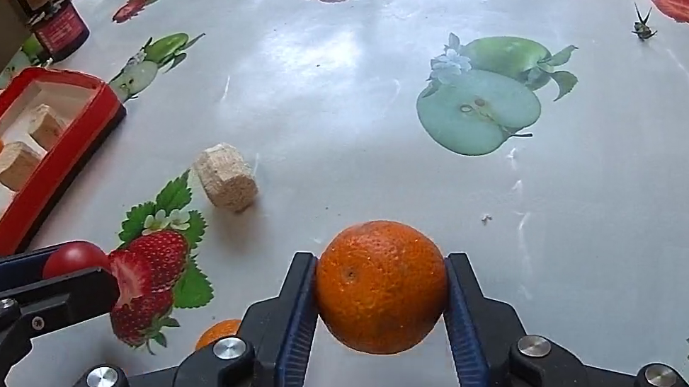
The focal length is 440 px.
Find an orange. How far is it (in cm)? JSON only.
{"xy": [381, 286], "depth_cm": 10.1}
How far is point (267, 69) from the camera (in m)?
0.265
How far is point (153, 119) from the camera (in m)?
0.261
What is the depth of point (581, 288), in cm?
14.0
